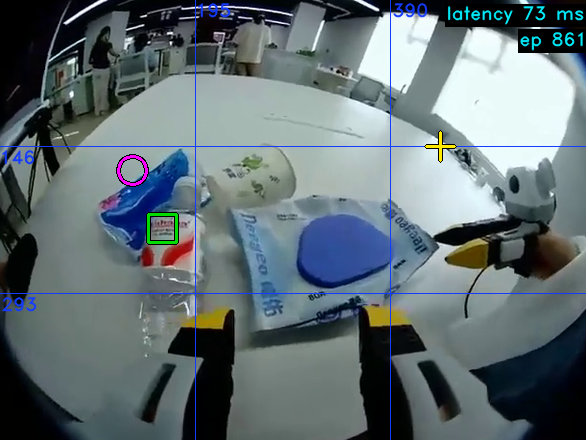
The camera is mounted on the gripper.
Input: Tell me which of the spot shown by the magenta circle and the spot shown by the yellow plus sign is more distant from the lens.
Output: the spot shown by the yellow plus sign
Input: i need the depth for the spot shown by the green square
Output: approx. 0.128 metres
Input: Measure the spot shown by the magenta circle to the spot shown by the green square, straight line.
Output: approx. 0.197 metres
